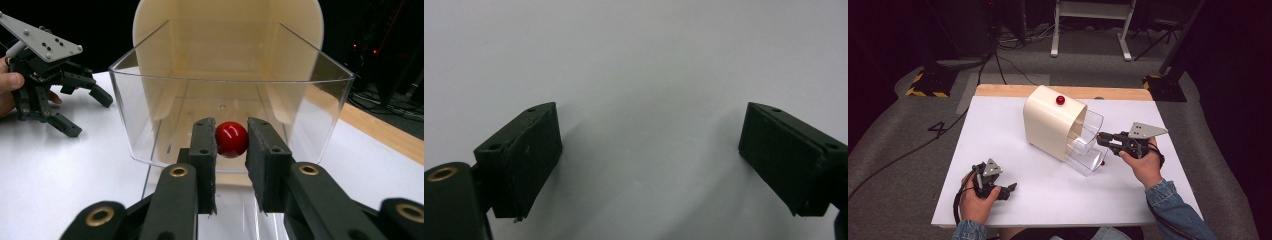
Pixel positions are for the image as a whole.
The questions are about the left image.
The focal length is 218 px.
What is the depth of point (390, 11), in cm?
171.1
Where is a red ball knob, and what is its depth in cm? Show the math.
Location: (231, 139)
Edge pixels: (231, 121), (231, 157)
Size in pixels = 157 - 121 = 36 px
Physical size ~ 1.8 cm
Distance = focal length * physical size / size in pixels = 218 * 1.8 / 36 = 10.9 cm
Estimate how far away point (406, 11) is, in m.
1.650
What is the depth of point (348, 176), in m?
0.279
